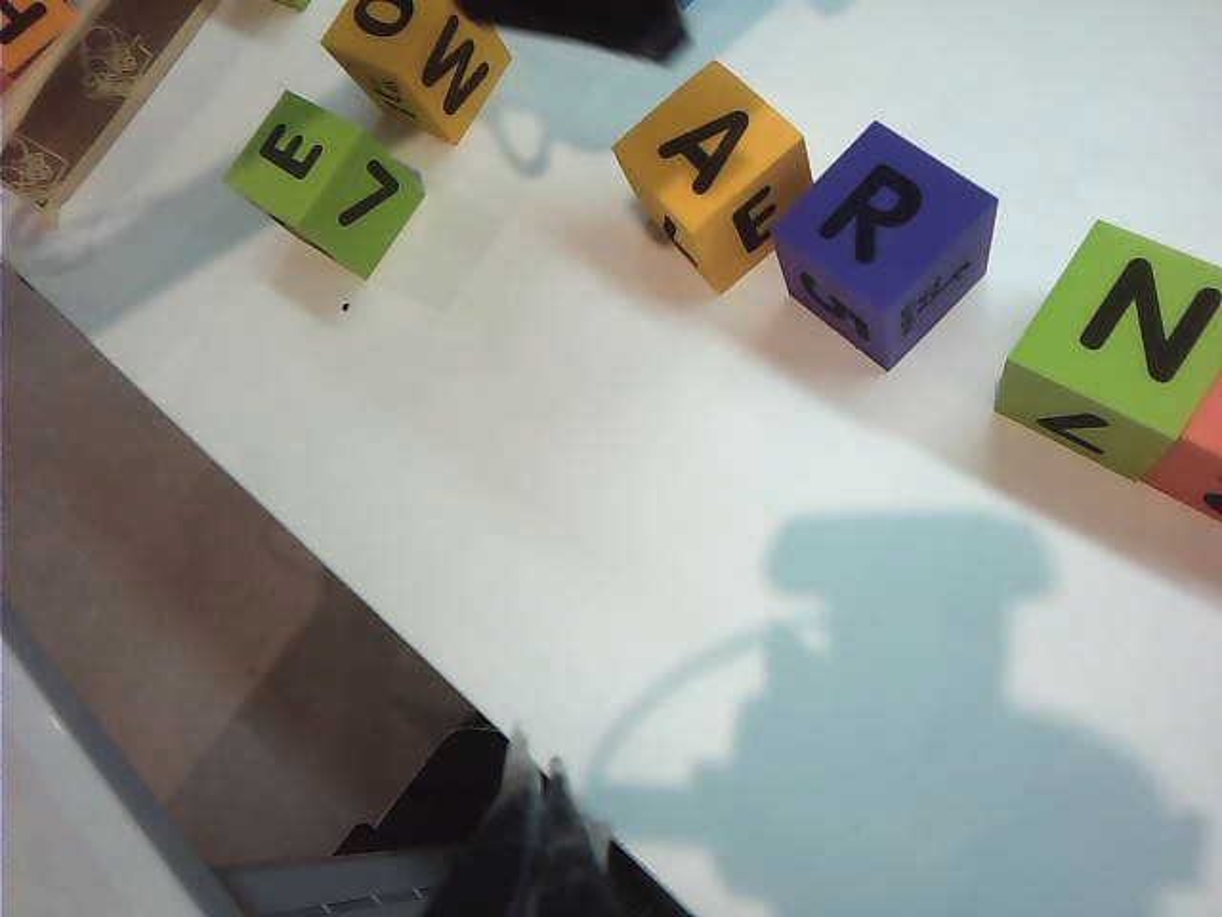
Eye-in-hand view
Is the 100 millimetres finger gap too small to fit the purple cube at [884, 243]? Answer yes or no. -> no
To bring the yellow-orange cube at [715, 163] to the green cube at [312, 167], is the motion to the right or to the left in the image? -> left
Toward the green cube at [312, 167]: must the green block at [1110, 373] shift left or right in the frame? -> left
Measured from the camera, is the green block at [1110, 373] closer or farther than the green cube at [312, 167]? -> closer
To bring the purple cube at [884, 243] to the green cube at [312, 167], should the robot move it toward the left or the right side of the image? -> left
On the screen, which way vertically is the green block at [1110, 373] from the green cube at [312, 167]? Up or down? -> down
